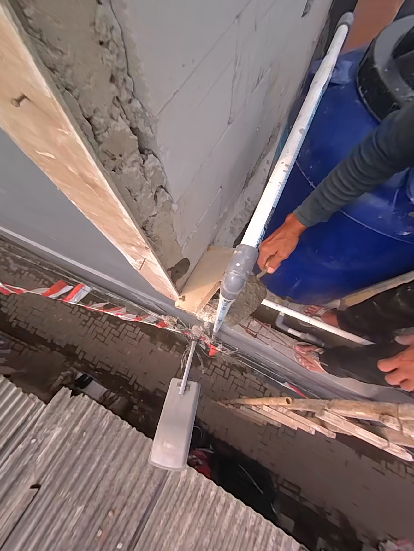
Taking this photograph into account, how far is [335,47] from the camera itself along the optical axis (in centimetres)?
40.3

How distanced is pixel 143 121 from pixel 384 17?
1.294 meters

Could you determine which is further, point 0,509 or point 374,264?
point 0,509

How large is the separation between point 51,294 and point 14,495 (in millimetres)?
1315

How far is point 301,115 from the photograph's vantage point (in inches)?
14.02

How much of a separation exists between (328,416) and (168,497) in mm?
1190

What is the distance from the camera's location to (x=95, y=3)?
7.65 inches

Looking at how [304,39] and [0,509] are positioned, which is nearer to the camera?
[304,39]

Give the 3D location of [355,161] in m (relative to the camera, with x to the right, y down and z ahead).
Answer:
(0.260, -0.201, 0.373)

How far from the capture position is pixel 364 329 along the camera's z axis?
91.2 centimetres

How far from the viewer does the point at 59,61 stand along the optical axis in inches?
7.58

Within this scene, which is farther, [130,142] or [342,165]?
[342,165]

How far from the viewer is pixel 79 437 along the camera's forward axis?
1446mm

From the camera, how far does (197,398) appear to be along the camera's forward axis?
0.903 meters

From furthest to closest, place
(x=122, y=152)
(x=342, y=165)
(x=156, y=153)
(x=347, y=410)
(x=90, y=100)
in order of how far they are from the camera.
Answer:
(x=347, y=410) > (x=342, y=165) > (x=156, y=153) > (x=122, y=152) > (x=90, y=100)

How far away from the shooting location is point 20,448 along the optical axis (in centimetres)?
140.8

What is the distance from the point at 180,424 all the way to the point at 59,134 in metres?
0.927

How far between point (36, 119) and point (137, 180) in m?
0.139

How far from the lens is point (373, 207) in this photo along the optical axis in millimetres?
472

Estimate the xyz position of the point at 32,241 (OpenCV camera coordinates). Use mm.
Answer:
(-1642, -319, 1934)

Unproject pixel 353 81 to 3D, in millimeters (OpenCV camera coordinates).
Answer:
(339, -449, 494)

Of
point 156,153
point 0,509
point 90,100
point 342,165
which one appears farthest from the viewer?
point 0,509

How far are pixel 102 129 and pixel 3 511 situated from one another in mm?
2291
